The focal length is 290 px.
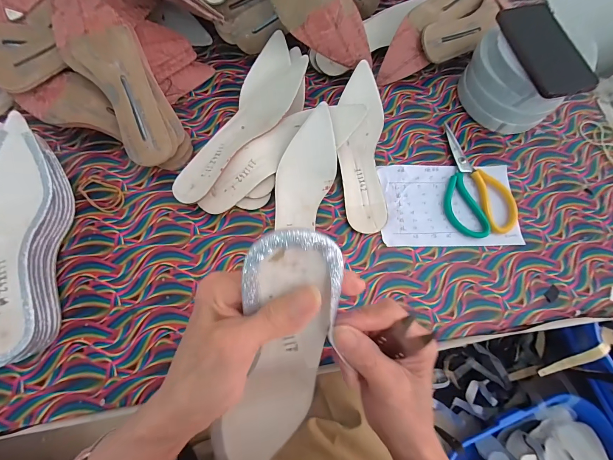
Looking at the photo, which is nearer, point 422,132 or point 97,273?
point 97,273

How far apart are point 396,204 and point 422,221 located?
45 mm

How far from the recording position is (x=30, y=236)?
339 millimetres

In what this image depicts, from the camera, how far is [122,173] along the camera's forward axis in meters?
0.44

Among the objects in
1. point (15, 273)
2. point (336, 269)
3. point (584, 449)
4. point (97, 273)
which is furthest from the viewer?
point (584, 449)

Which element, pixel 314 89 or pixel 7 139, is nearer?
pixel 7 139

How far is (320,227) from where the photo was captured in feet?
1.38

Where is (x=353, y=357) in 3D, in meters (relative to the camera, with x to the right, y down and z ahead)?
(0.033, 0.089, 0.207)

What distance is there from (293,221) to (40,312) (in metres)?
0.31

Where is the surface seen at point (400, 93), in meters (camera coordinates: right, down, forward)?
(0.165, -0.239, 0.509)

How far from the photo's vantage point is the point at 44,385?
0.35 metres

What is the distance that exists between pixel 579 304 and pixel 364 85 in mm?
442

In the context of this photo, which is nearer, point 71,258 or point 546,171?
point 71,258

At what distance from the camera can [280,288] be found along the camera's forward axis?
18.7cm

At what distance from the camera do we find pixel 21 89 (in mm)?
410

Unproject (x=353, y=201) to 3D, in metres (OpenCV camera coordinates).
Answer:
(0.069, -0.041, 0.427)

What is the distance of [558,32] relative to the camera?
16.67 inches

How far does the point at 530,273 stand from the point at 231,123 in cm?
48.7

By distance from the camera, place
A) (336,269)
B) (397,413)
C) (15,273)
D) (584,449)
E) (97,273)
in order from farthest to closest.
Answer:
(584,449), (97,273), (15,273), (397,413), (336,269)

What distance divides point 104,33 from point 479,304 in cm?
62.1

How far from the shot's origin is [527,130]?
492mm

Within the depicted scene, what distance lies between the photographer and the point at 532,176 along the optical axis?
0.46m

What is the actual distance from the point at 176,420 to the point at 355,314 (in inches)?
5.09
